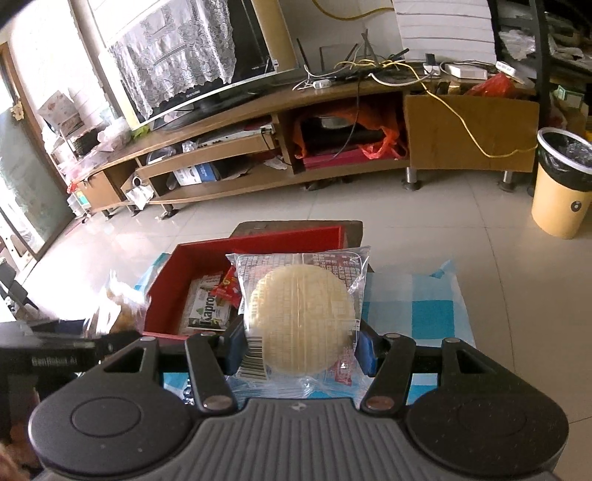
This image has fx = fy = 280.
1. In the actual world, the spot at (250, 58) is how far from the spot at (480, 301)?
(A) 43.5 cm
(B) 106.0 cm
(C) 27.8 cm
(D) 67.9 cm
B
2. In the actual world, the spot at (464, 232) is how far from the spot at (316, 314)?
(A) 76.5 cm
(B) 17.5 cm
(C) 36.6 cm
A
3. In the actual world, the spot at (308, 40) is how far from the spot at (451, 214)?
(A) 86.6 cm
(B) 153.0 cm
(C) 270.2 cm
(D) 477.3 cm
A
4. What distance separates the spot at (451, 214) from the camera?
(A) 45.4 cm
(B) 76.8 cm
B
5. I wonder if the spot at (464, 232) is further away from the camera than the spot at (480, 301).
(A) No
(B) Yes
B
